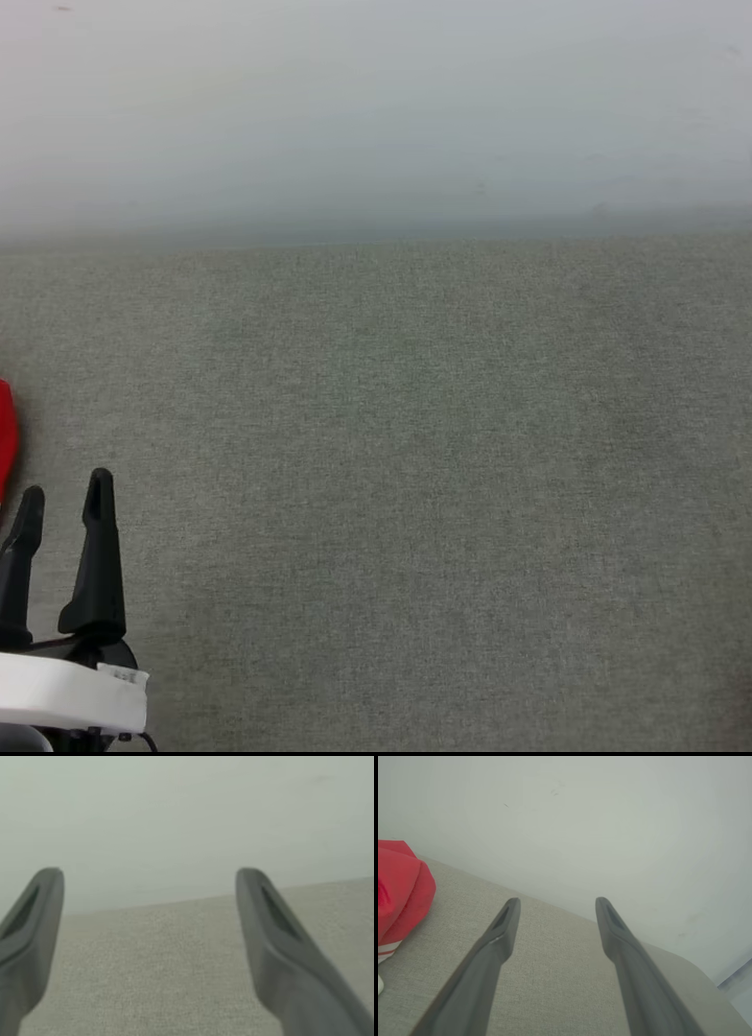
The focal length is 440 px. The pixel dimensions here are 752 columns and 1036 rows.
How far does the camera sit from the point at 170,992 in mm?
348

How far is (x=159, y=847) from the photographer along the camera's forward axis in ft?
2.036

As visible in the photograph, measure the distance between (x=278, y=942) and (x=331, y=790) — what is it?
21.38 inches

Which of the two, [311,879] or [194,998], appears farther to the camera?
[311,879]

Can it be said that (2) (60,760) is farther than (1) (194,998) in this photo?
Yes

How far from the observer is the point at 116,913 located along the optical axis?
0.498 m

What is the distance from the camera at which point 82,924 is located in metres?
0.479

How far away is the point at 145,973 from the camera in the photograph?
0.375 metres

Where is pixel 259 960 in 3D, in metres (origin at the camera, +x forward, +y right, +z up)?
(0.088, 0.014, -0.012)

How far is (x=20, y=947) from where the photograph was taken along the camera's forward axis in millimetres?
81

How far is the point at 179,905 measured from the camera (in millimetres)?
499

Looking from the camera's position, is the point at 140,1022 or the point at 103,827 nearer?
the point at 140,1022

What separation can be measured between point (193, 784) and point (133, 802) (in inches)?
3.39

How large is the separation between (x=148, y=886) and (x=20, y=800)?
22.4 cm

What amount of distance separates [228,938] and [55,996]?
159 millimetres

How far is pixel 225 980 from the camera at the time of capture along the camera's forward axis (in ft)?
1.156

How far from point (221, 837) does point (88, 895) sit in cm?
22.1

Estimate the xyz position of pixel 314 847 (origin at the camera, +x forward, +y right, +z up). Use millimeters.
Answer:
(616, 176, 69)

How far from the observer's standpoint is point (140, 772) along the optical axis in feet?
1.874

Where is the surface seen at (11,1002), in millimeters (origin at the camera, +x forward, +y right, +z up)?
(77, -31, -19)

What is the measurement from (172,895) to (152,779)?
0.581 ft
